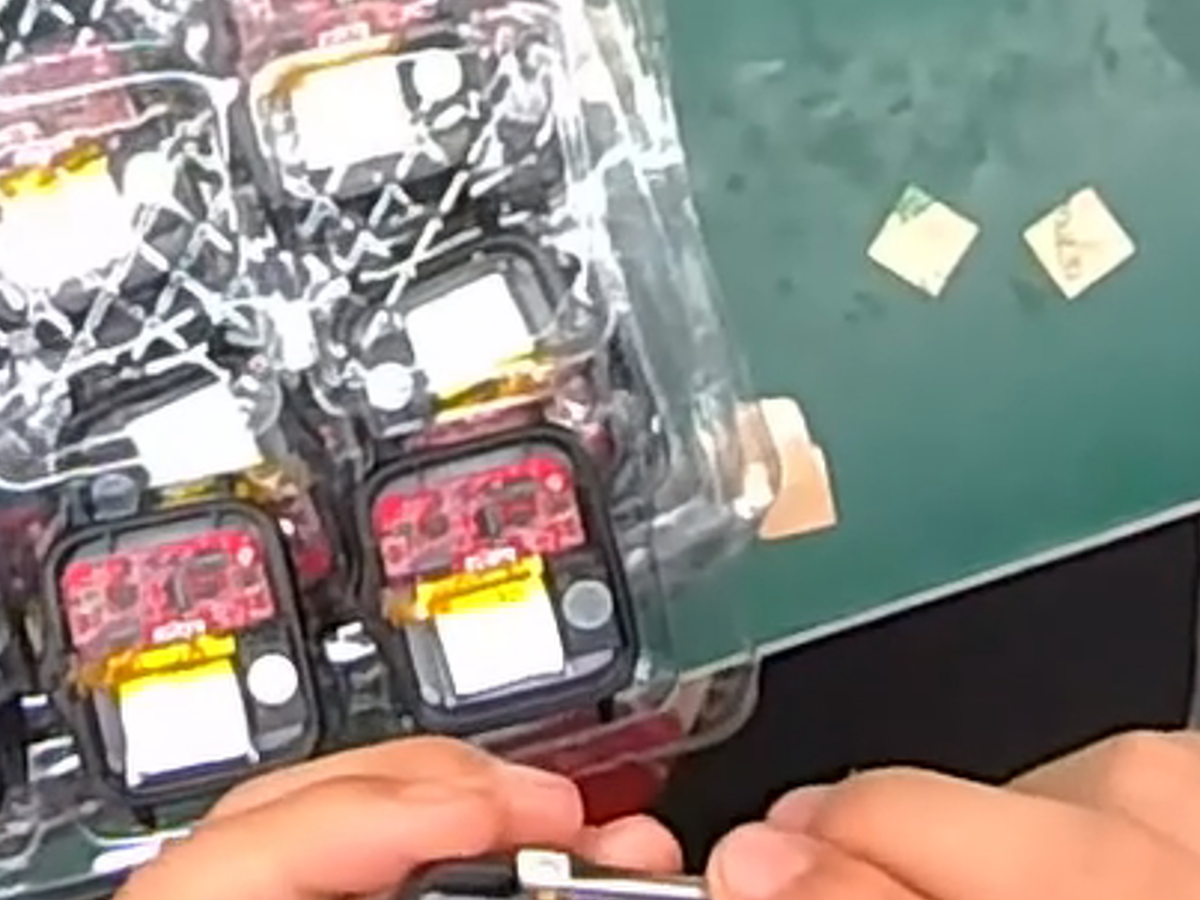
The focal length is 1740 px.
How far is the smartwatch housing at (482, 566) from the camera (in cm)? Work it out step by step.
Edge pixels: (465, 447), (532, 720)
Real size: about 4.2 cm
Apparent size = sqrt((532 - 465)^2 + (720 - 447)^2) = 281 px
Distance from the camera = focal length * real size / apparent size = 1740 * 4.2 / 281 = 26.0 cm
